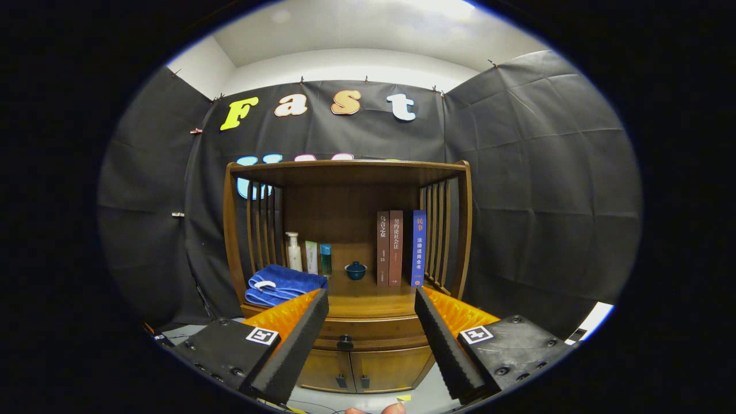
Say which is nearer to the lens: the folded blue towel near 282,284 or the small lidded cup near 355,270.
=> the folded blue towel
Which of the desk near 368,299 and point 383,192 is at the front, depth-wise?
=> the desk near 368,299
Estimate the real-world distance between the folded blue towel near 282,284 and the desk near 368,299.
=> 23.3 centimetres
